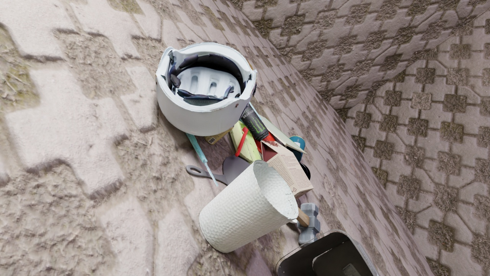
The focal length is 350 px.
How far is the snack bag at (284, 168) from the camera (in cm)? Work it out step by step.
Edges: (262, 140), (306, 192)
Real span: about 22.3 cm
Span in pixels = sqrt((306 - 262)^2 + (192 - 140)^2) = 68 px
Depth = focal length * real span / span in pixels = 350 * 22.3 / 68 = 114.8 cm
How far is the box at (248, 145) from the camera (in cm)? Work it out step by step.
Edges: (236, 123), (252, 161)
Real span: about 13.2 cm
Span in pixels = sqrt((252 - 236)^2 + (161 - 123)^2) = 41 px
Depth = focal length * real span / span in pixels = 350 * 13.2 / 41 = 112.7 cm
